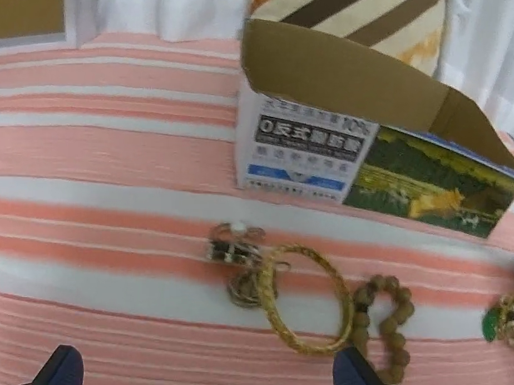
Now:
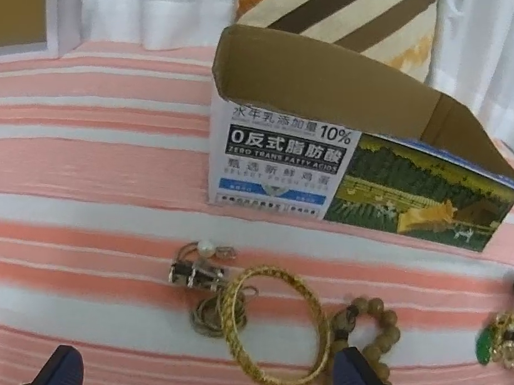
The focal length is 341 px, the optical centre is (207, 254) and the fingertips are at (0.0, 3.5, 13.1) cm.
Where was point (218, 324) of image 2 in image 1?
[254, 296]
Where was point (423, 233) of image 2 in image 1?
[433, 219]
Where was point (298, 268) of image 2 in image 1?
[322, 248]
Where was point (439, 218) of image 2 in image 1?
[448, 205]
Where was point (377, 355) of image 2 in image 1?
[394, 327]
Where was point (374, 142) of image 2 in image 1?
[390, 134]
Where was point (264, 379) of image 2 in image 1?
[298, 345]
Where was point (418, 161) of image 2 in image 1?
[429, 152]
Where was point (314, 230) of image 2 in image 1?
[335, 213]
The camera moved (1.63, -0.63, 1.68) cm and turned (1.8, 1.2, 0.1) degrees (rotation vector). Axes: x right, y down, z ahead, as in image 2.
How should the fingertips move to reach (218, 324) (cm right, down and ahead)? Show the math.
Same point in image 1: (254, 296)
Lens distortion: small
Without the rotation = (254, 296) rotated by (-1.8, -1.2, -0.1) degrees = (247, 307)
Disparity in x = 247 - 218 = 29 px
Pixels from centre = 247 - 207 = 40 px
Depth = (focal length * move right - pixels from centre * move ahead) / disparity = (341 * 1.63 - 40 * 1.68) / 29 = (555.83 - 67.2) / 29 = 488.63 / 29 = 16.8 cm
Right of the camera = (x - centre x) * depth / focal length = (218 - 207) * 16.8 / 341 = 0.5 cm
Down from the camera = (y - centre y) * depth / focal length = (324 - 254) * 16.8 / 341 = 3.4 cm
From the fingertips = (right, down, depth) - fingertips = (0.5, 3.4, 16.8) - (0.0, 3.5, 13.1) = (0.5, -0.1, 3.7) cm
Between the fingers? no
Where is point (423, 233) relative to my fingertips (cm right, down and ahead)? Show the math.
Same point in image 1: (433, 219)
Lens distortion: too large to triangulate
Depth: about 24.1 cm
Right of the camera: about 17.8 cm
Down from the camera: about -1.7 cm
From the fingertips = (right, down, depth) - fingertips = (17.8, -1.7, 24.1) - (0.0, 3.5, 13.1) = (17.8, -5.2, 11.0) cm
Between the fingers? no
